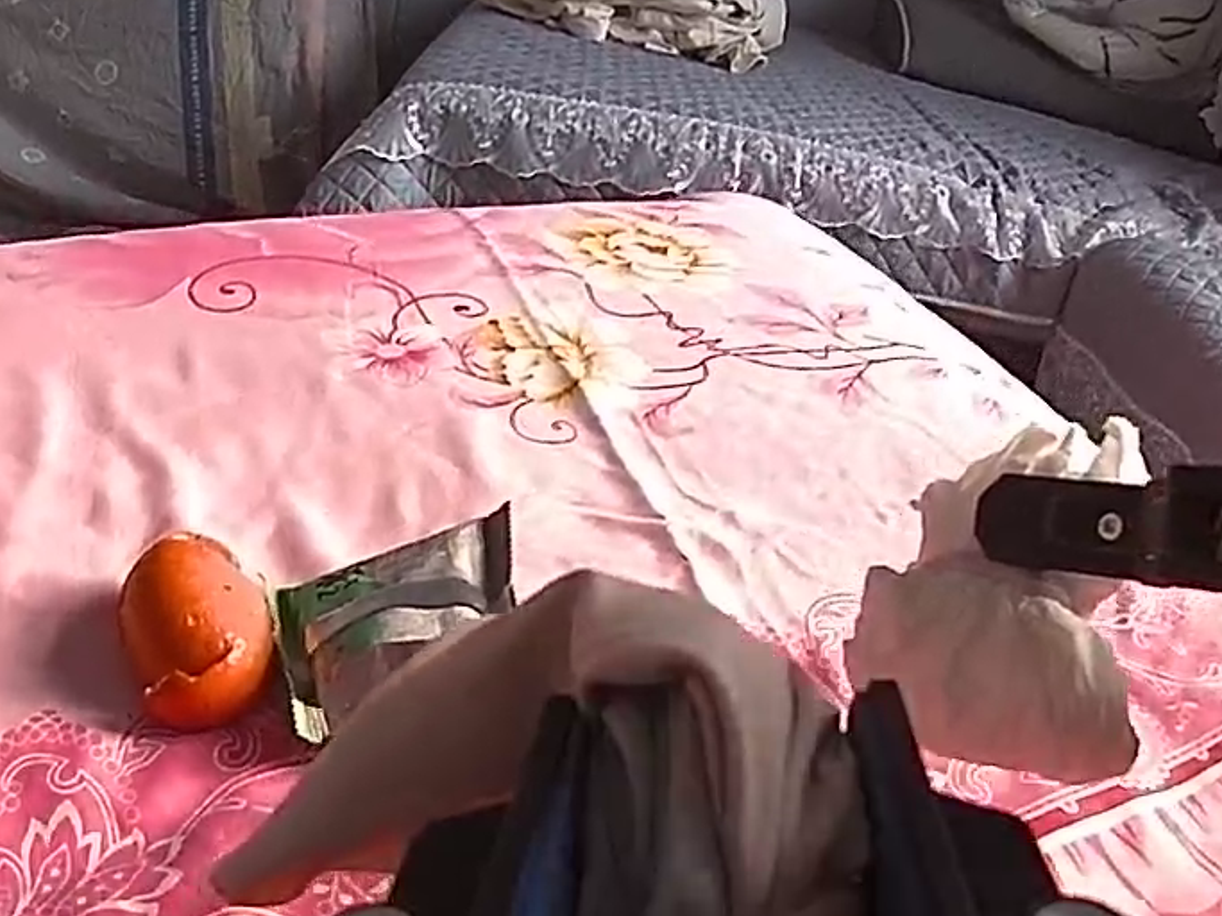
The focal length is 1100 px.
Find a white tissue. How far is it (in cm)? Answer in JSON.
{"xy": [986, 655], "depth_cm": 21.6}
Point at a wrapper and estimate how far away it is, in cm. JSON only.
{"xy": [396, 610], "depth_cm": 31.4}
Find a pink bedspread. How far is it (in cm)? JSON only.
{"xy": [2, 458], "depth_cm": 36.9}
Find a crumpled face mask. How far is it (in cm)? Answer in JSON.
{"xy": [736, 852], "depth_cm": 9.8}
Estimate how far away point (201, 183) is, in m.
1.73
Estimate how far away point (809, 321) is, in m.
0.59
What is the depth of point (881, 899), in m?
0.09
